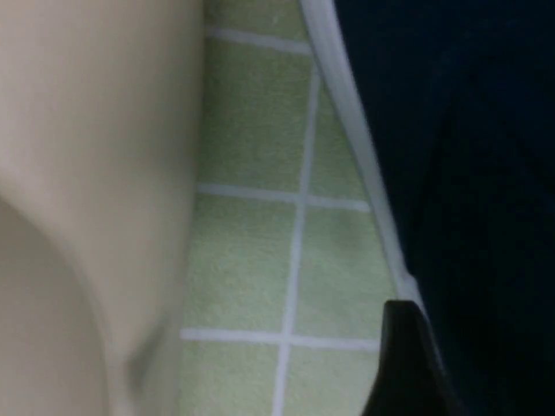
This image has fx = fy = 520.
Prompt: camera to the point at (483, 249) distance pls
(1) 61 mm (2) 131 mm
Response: (2) 131 mm

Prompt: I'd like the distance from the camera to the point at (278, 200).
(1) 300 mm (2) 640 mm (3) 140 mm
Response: (3) 140 mm

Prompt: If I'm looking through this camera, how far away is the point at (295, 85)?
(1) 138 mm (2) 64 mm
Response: (1) 138 mm

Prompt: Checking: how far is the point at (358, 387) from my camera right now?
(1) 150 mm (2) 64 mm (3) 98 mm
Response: (1) 150 mm

